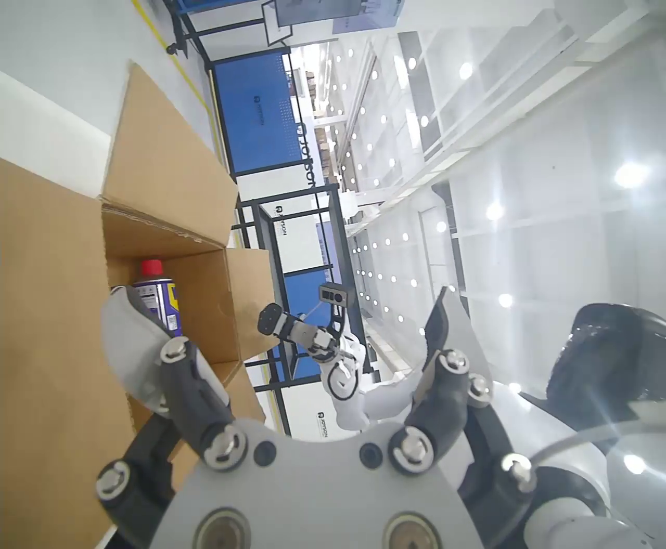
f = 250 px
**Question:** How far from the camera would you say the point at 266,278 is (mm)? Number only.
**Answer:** 575

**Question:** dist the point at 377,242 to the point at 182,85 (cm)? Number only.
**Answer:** 557.3

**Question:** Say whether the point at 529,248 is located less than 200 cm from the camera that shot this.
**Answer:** Nope

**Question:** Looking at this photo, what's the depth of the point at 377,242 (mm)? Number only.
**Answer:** 6937

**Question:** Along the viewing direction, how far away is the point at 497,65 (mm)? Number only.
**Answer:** 3509

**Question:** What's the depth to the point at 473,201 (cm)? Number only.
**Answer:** 449.2

